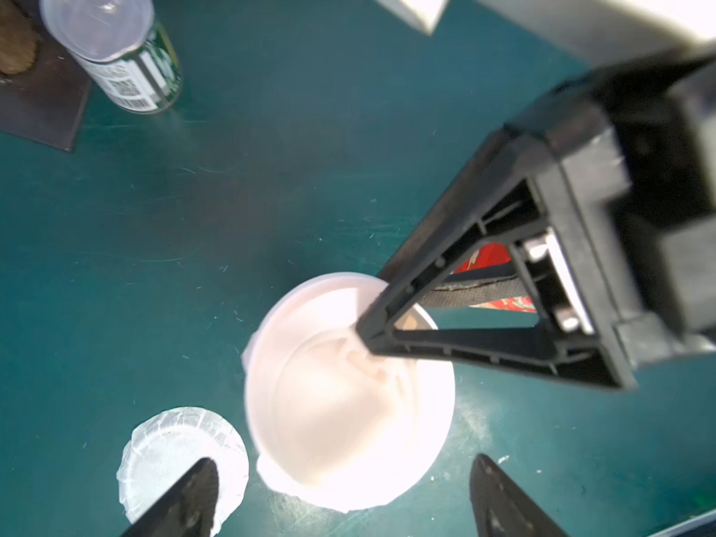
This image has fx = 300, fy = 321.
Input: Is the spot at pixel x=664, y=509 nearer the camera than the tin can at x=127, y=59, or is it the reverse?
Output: The tin can at x=127, y=59
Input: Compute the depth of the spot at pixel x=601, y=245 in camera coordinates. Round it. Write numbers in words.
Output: Seven centimetres
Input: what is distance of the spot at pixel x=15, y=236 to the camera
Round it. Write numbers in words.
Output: Twenty-five centimetres
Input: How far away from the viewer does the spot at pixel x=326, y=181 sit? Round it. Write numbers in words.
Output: Thirty centimetres
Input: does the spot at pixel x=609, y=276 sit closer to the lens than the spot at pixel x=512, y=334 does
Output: Yes
